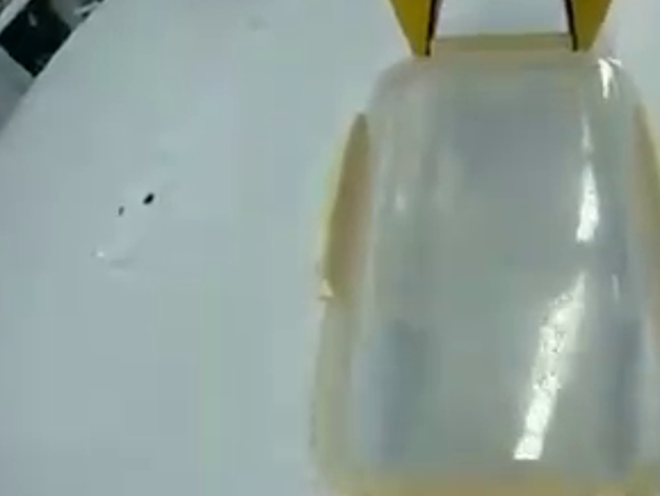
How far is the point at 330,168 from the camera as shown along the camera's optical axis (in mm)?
303

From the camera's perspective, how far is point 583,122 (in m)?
0.199

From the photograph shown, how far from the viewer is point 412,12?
186mm

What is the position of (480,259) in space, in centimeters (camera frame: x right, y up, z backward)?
(6.3, -0.5, -19.6)

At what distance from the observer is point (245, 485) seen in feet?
0.736

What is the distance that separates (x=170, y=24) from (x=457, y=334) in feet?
1.841

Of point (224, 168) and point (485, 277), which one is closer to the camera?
point (485, 277)

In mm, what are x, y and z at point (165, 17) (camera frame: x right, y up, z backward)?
(-247, 302, -582)

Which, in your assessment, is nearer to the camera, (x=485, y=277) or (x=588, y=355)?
(x=588, y=355)

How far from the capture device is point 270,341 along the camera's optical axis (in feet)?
0.845

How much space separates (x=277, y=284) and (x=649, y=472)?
0.209 metres

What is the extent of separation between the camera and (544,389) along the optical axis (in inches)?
6.49

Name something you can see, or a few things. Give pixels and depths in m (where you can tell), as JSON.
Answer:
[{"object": "clear container", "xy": [503, 291]}, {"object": "white table", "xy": [97, 371], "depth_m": 0.307}]

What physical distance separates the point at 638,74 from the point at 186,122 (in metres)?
0.355

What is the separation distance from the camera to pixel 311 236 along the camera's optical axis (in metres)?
0.281

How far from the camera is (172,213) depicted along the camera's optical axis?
34.6 centimetres

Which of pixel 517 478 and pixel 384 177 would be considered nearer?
pixel 517 478

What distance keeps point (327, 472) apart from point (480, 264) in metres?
0.113
